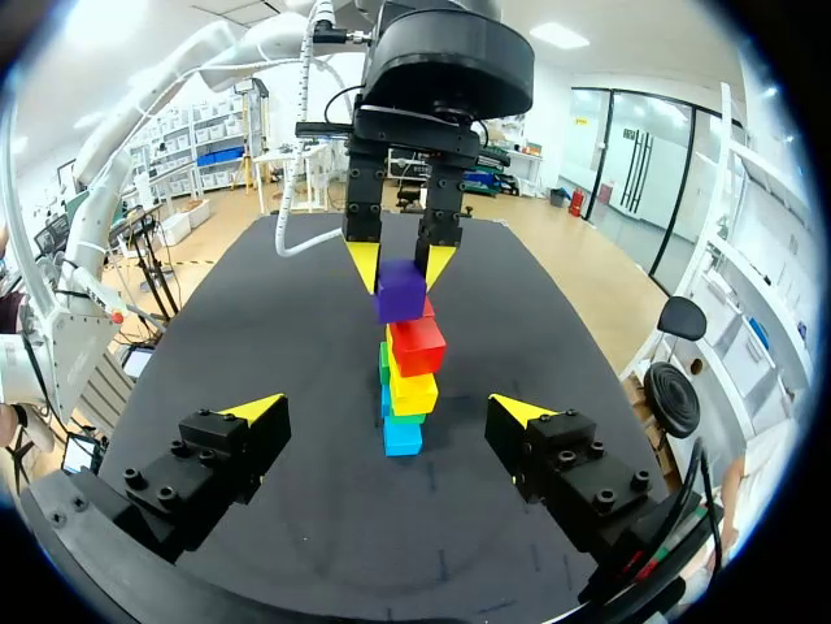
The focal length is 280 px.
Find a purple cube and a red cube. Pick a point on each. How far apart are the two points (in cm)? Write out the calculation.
Purple cube: pixel (403, 285), depth ≈ 17.6 cm
Red cube: pixel (420, 345), depth ≈ 18.7 cm
Difference in the image plane ≈ 4.2 cm
Depth difference = 18.7 - 17.6 = 1.1 cm
Straight-line distance = √(difference in the image plane² + depth difference²) = √(4.2² + 1.1²) = 4.3 cm
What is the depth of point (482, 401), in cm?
28.0
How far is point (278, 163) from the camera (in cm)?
337.3
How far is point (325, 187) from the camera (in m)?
2.883
